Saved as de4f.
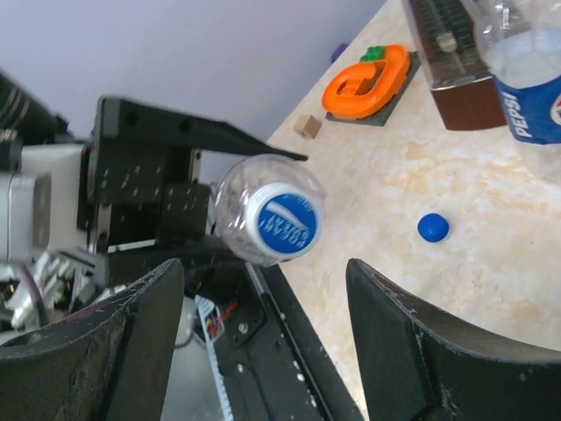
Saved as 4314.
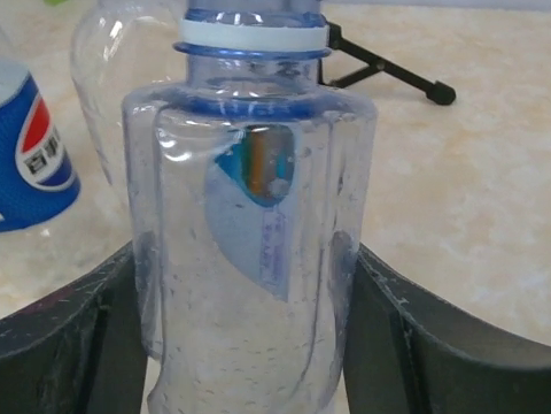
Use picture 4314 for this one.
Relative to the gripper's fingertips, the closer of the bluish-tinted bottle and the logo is the bluish-tinted bottle.
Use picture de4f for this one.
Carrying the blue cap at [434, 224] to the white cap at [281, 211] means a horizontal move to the left in the frame.
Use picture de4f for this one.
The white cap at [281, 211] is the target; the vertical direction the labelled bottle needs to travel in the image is down.
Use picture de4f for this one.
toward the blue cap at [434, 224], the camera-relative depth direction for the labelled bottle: farther
